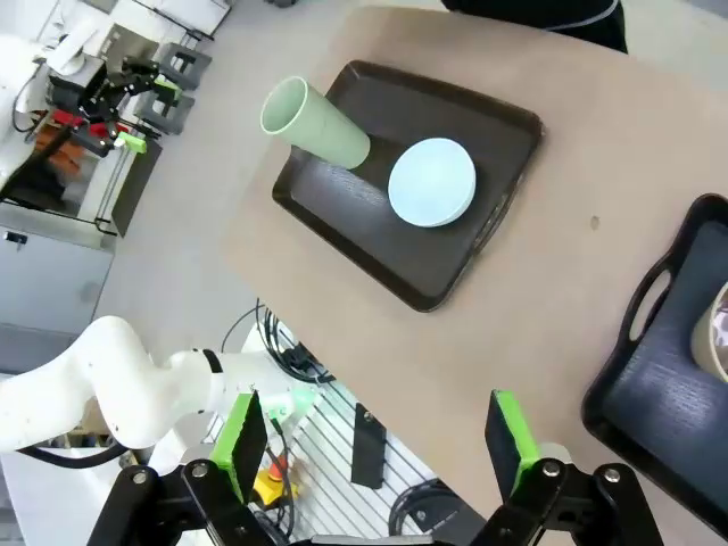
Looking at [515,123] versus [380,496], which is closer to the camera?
[515,123]

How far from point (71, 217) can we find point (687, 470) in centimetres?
421.1

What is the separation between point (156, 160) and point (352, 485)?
349.1 cm

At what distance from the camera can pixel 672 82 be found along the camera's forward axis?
38.9cm

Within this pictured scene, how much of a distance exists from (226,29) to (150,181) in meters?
1.54

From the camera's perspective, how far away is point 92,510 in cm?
62.7

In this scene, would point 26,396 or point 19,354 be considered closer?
point 26,396

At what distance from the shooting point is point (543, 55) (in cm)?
51.0

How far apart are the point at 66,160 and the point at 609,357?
158.88 inches

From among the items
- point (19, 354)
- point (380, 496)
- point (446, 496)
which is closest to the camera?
point (446, 496)

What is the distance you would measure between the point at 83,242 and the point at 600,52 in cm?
380.6

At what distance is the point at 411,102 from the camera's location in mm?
627

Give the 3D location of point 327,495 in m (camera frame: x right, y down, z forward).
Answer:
(-0.082, 0.410, 0.721)

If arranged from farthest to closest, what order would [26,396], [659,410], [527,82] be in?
[527,82], [26,396], [659,410]

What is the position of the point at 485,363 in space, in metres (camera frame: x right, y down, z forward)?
(0.137, 0.096, 0.472)

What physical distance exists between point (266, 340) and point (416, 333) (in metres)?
0.42

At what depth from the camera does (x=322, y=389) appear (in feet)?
2.56

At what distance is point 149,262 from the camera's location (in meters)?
2.85

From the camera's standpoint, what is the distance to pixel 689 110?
37.3 cm

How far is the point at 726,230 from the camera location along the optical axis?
33.0 cm

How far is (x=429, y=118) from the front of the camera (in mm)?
597

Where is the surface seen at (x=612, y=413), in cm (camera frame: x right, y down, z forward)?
(25.7, 13.9, 37.0)

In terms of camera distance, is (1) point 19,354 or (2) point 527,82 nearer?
(2) point 527,82
